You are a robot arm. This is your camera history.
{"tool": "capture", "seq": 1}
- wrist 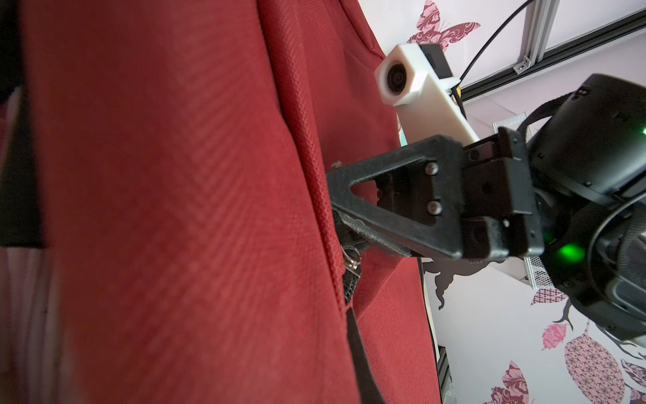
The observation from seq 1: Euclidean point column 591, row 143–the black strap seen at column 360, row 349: 17.5 centimetres
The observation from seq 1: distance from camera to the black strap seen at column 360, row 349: 7.0 centimetres
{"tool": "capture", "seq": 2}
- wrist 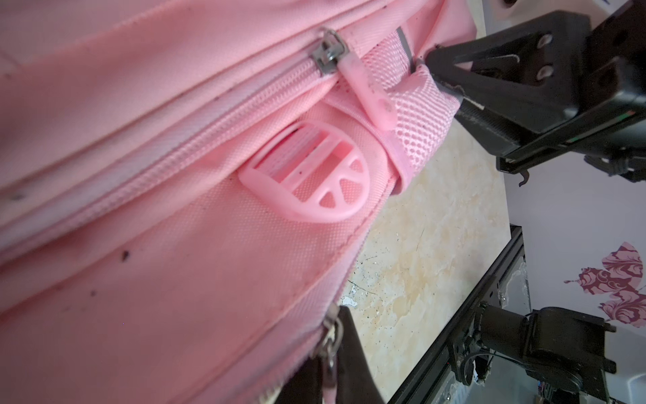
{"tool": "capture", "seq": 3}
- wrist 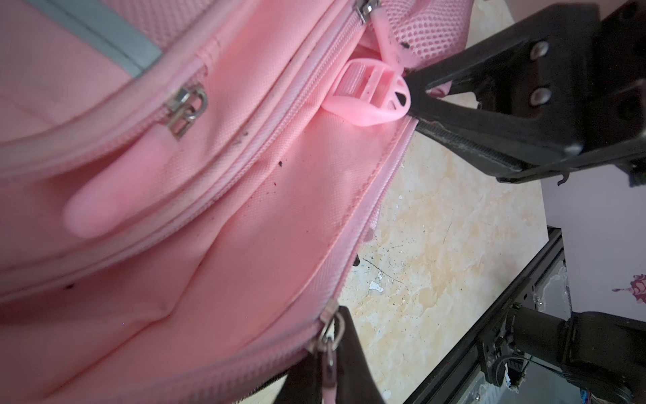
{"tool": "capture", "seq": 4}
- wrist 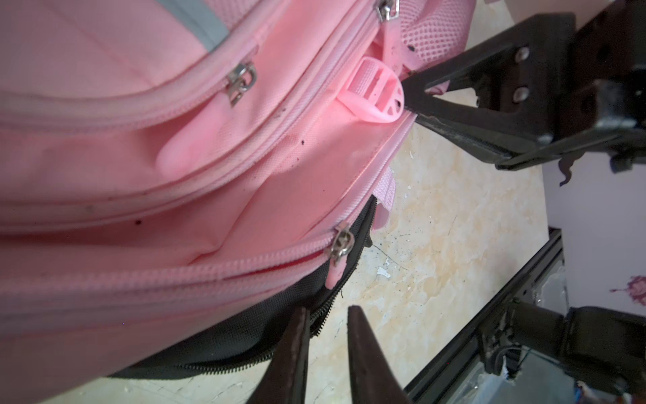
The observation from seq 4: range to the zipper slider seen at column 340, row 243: 10.0 centimetres
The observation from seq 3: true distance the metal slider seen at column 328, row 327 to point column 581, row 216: 71.3 centimetres
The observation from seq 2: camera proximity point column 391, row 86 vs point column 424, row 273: Point column 391, row 86
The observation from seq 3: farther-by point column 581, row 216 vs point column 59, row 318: 42.2 centimetres
